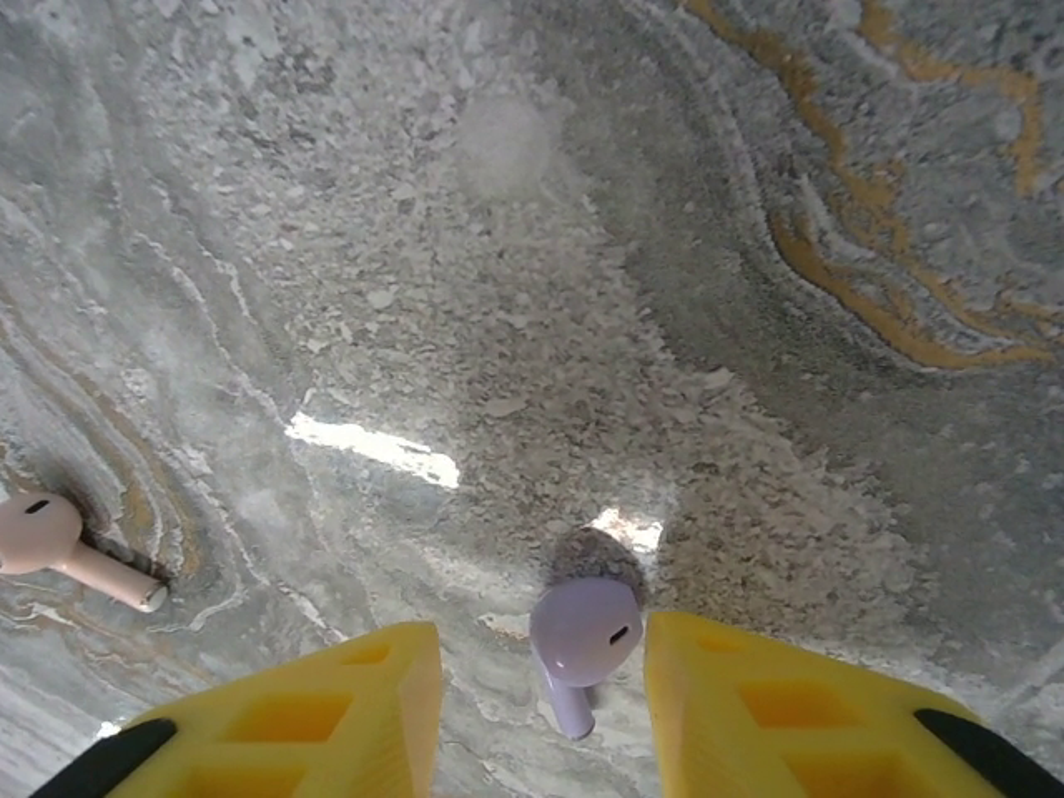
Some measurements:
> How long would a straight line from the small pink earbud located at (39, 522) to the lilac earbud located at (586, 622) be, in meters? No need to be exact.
~0.10 meters
